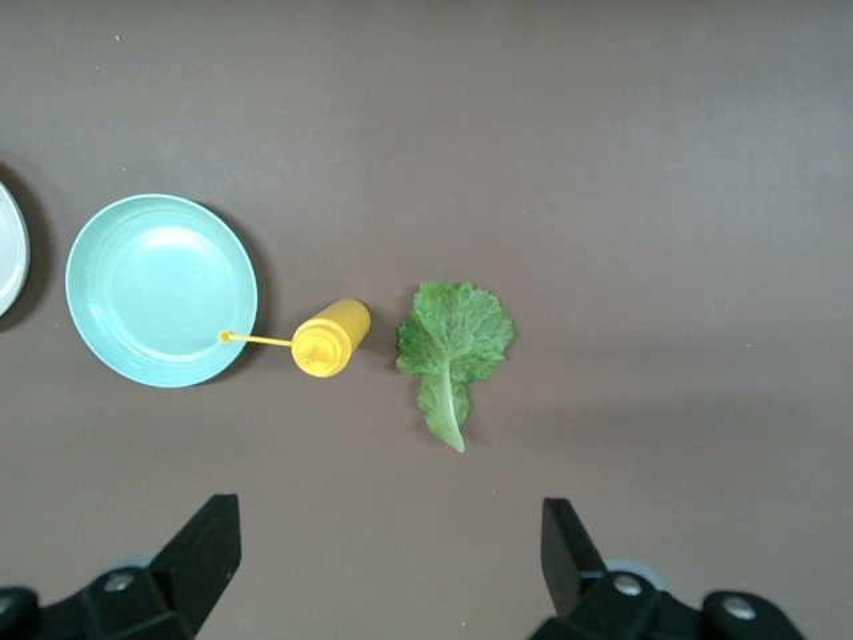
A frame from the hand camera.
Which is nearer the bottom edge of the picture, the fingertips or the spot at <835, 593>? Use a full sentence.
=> The spot at <835, 593> is closer to the bottom edge than the fingertips.
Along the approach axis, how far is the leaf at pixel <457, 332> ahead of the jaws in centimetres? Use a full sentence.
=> Along the tool axis, the leaf at pixel <457, 332> sits beyond the tool tip by 36.8 cm.
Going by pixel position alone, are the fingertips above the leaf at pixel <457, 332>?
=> No.
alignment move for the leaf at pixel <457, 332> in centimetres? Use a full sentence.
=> To line the gripper up with the leaf at pixel <457, 332>, it should move 4.3 cm right and 0.7 cm up.
